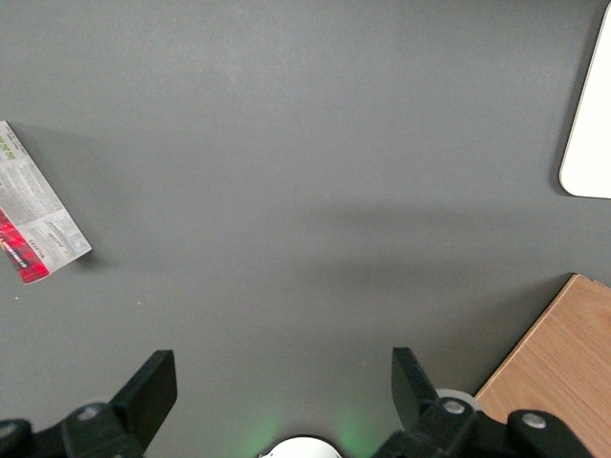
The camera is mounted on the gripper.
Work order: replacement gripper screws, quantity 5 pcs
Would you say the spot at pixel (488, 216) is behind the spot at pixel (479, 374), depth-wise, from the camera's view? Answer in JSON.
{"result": false}

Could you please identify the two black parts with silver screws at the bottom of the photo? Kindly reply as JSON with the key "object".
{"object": "gripper fingers"}

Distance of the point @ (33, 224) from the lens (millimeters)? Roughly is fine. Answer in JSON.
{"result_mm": 493}

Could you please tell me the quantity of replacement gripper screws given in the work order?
The work order gives a quantity of 5 pcs.

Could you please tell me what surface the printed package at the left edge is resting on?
The printed package is resting on a plain grey surface.

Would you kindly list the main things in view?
Printed package, white rounded-corner object, wood-grain object, black gripper fingers, grey surface

